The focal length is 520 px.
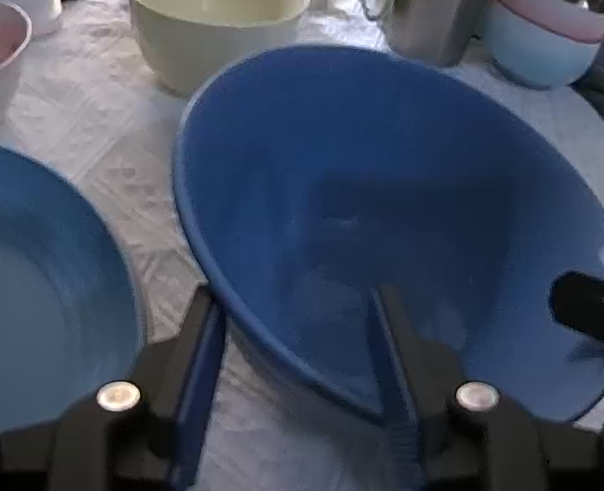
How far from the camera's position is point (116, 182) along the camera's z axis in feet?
0.84

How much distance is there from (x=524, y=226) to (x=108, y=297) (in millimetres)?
170

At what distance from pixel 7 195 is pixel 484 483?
217 mm

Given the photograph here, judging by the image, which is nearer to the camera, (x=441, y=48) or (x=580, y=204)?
(x=580, y=204)

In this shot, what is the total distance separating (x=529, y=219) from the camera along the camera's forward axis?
20.2cm

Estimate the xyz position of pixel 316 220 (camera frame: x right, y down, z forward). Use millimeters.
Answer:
(6, -10, 213)

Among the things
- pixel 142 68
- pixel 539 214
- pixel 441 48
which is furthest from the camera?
pixel 441 48

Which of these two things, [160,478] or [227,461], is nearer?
[160,478]

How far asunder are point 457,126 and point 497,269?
0.06 metres

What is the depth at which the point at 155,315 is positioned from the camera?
21.3 centimetres

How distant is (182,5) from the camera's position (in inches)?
13.02

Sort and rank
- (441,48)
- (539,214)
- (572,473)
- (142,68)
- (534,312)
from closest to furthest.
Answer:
(572,473) → (534,312) → (539,214) → (142,68) → (441,48)

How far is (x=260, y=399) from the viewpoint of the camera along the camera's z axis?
19.9 cm

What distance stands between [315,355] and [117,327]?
72 millimetres

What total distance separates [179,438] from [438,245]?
161 mm

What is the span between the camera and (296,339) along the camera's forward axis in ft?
0.60

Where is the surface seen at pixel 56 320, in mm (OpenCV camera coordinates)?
(-99, 33, 190)

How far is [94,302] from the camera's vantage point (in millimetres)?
188

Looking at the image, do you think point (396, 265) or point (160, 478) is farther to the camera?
point (396, 265)

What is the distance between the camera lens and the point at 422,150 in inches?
8.53

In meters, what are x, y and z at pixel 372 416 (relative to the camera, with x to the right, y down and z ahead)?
(0.015, 0.037, 0.106)

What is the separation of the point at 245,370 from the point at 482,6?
13.51 inches

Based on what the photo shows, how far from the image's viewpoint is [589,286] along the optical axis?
145mm
